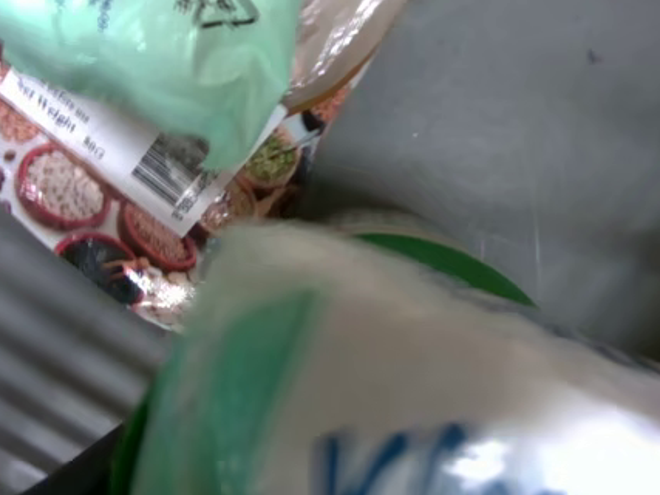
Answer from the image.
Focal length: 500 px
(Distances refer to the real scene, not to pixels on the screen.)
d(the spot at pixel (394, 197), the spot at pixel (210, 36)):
68 mm.
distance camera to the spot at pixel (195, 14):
80 mm.
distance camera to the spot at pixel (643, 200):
131 mm.
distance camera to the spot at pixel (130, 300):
127 mm.
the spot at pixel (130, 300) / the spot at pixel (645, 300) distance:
138 mm.
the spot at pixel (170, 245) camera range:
120 mm.
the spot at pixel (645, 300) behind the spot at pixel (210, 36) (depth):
53 mm.
